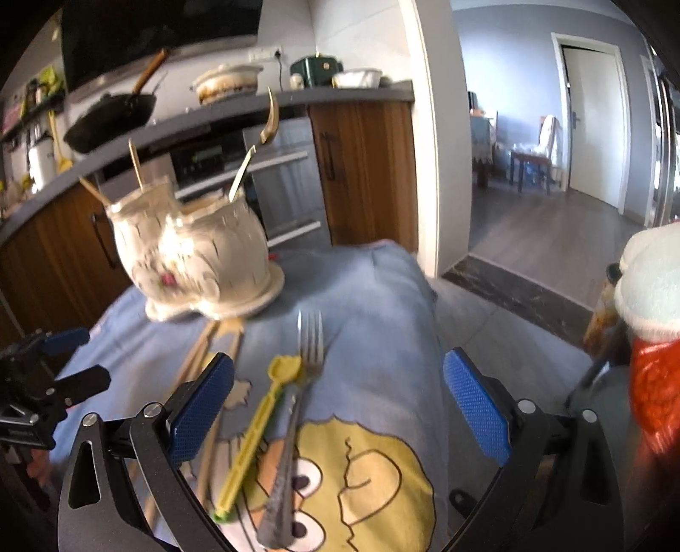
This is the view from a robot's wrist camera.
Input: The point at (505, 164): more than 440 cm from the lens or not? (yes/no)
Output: no
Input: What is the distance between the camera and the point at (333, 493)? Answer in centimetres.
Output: approx. 10.8 cm
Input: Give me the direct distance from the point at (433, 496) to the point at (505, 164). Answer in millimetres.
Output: approx. 3303 mm
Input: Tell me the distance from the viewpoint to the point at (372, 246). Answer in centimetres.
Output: approx. 33.4 cm
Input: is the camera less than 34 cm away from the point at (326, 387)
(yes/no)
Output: yes
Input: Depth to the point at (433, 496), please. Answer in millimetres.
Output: approx. 99 mm
